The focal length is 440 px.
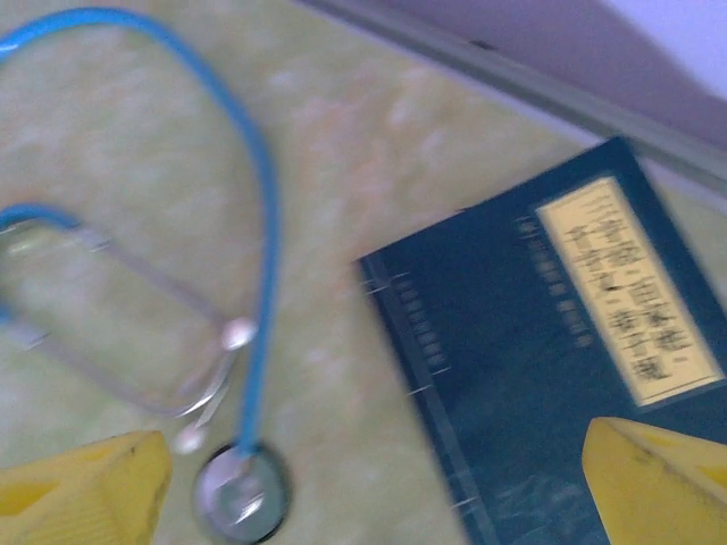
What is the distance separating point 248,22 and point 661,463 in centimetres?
28.7

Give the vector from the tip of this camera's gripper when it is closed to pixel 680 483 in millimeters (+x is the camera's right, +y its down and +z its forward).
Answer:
(45, -5, -28)

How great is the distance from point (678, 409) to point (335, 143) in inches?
7.75

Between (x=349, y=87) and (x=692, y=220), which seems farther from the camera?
(x=349, y=87)

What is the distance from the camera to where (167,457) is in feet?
0.310

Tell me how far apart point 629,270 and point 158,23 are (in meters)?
0.296

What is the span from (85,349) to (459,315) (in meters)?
0.195

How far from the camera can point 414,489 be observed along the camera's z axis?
19.6cm

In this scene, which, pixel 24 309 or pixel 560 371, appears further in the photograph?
pixel 24 309

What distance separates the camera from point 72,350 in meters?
0.234

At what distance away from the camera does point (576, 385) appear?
7.23 inches

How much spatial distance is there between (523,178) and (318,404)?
0.148 m

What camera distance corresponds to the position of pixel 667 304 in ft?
0.586

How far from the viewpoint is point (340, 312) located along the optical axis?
0.217 m

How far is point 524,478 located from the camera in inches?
7.12

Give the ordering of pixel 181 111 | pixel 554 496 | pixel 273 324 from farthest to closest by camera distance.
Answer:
1. pixel 181 111
2. pixel 273 324
3. pixel 554 496

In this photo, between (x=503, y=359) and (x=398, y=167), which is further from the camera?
(x=398, y=167)

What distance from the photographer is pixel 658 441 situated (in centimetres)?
7.8

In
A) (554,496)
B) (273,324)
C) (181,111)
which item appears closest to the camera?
(554,496)

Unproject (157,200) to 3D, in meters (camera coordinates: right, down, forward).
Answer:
(-0.117, -0.041, 0.245)

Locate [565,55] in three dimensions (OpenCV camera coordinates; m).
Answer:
(0.109, -0.120, 0.241)

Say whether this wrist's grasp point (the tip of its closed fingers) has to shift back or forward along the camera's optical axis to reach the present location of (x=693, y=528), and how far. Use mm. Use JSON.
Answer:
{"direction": "back", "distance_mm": 30}

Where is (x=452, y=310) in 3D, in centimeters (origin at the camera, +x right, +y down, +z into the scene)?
(3.8, 1.7, 19.8)

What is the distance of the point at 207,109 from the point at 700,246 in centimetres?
26.2

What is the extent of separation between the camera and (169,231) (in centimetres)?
24.0

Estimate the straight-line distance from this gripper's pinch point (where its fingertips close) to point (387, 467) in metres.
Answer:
0.119

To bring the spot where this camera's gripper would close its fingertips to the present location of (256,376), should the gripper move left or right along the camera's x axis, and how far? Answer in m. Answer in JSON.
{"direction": "left", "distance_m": 0.056}
